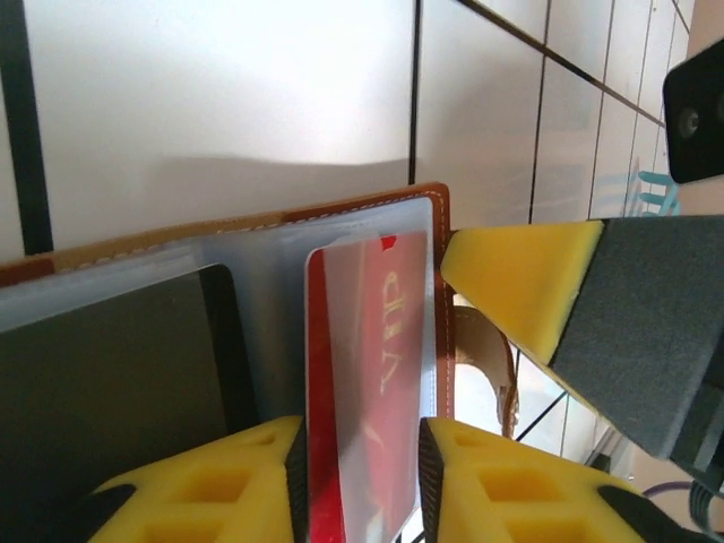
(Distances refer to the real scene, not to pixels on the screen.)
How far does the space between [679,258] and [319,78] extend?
9.1cm

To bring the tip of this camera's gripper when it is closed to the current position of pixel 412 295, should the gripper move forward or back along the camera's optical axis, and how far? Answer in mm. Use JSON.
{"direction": "forward", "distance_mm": 21}

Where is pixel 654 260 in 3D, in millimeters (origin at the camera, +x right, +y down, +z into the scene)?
(64, -3, 97)

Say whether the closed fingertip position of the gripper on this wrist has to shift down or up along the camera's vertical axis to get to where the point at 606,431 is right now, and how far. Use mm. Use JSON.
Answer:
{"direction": "down", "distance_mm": 125}

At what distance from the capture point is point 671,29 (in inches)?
15.73

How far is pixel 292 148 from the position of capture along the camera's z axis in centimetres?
10.4

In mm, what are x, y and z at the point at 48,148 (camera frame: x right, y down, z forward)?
(-49, -20, 69)

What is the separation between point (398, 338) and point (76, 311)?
6.7 cm

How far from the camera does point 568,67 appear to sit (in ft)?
0.744

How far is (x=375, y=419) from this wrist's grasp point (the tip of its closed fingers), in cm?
0.9

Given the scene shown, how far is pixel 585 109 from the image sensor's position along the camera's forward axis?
0.839 ft

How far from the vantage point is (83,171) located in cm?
7.3

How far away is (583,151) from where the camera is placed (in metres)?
0.263

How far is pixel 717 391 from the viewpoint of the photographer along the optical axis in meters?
0.098

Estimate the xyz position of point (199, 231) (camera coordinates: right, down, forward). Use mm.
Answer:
(-32, -8, 89)

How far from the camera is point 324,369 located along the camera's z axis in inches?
3.33

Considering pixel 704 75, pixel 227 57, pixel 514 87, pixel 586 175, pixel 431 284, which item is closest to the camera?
pixel 227 57

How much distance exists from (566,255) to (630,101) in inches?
11.89

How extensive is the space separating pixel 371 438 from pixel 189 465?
0.143ft

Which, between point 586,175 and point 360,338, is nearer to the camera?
point 360,338

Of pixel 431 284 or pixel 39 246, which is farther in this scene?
pixel 431 284

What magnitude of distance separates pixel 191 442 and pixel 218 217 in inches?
1.79

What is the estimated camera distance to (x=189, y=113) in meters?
0.085

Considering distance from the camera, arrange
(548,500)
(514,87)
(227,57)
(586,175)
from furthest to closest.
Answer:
(586,175) → (514,87) → (227,57) → (548,500)

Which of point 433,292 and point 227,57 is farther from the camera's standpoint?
point 433,292

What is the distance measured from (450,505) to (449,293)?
8.0 cm

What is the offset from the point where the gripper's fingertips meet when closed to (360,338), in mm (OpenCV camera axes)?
(-1, -21, 1)
